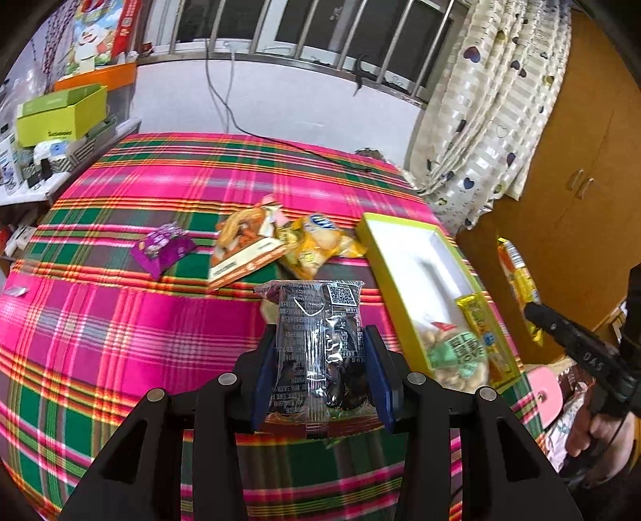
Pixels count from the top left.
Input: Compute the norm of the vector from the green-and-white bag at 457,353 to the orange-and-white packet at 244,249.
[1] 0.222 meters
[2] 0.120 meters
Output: 1
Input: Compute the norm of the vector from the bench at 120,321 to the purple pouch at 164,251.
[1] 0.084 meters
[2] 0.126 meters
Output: 1
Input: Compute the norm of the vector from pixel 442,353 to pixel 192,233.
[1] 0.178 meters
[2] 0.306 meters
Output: 2
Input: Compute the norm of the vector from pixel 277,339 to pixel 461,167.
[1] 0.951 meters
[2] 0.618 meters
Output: 1
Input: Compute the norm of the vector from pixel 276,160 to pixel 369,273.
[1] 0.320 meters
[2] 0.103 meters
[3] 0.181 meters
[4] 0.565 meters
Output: 1
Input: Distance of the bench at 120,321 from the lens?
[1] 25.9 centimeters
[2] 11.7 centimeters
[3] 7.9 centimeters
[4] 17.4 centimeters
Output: 4
